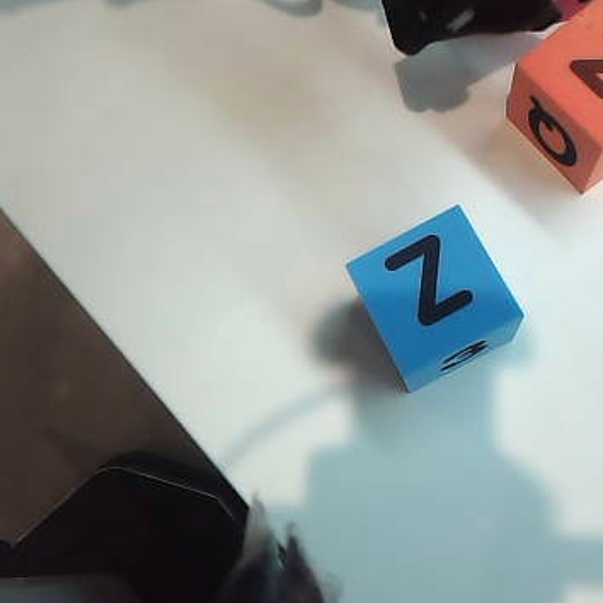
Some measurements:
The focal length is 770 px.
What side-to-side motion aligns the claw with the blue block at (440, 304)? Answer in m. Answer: Right 0.039 m
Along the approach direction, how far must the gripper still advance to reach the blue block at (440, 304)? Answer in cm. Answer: Approx. 17.4 cm
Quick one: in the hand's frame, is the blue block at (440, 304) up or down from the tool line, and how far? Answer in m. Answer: Down 0.084 m
